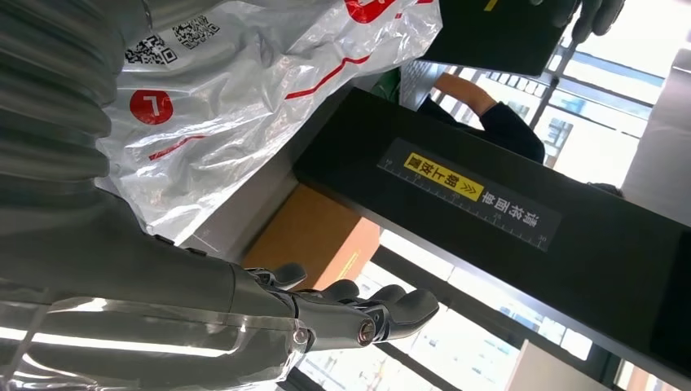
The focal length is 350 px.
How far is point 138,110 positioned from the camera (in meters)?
0.17

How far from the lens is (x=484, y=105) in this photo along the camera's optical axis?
1123 mm

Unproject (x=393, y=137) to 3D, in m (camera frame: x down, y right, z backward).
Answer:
(-0.078, 0.062, -0.436)

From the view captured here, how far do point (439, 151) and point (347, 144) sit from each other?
0.370ft

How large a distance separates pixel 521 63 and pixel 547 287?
1.175 ft

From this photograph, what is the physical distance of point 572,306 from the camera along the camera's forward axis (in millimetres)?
337

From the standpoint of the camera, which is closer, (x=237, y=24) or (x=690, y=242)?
(x=237, y=24)

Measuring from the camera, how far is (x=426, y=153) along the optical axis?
0.42 metres

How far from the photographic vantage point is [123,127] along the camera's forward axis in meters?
0.17

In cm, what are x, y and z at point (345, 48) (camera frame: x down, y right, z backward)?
(-9.9, 0.1, -22.8)

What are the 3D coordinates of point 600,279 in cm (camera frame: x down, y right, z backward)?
(7.9, 25.2, -34.3)

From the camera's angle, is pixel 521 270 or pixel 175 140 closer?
pixel 175 140

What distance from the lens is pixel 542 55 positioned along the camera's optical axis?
0.53m

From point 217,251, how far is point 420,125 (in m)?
0.28

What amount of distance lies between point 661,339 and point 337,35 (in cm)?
38.5

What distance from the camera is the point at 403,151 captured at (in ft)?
1.40

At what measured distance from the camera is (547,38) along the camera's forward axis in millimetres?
536

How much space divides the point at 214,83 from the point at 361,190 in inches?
9.74

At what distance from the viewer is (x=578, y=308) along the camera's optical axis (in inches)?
13.23

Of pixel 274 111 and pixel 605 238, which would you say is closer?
pixel 274 111

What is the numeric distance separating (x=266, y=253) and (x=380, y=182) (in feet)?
0.57
